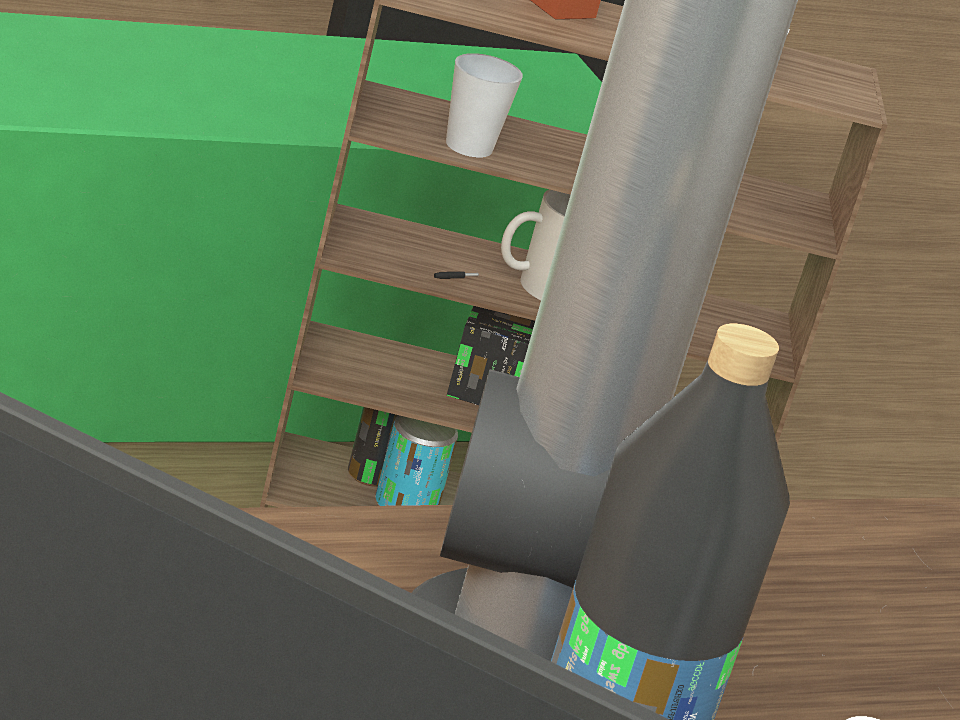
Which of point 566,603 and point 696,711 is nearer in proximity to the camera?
point 696,711

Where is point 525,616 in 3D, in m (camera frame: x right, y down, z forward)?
(0.025, 0.140, 1.319)

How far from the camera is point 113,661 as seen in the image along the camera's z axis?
0.809m

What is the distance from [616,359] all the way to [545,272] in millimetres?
1373

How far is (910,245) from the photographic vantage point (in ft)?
13.675

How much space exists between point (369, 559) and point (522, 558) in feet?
0.646

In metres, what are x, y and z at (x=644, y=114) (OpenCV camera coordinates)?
(0.081, -0.120, 1.189)

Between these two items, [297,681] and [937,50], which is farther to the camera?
[937,50]

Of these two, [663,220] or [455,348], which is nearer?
[663,220]

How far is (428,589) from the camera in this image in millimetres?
1391

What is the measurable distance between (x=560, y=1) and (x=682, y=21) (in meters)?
1.342

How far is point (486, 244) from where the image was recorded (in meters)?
2.716

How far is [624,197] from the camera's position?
1.208 metres

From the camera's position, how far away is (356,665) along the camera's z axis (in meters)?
0.764

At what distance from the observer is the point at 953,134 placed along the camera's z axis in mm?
4678

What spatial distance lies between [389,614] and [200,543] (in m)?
0.068

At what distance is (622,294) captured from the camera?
48.34 inches
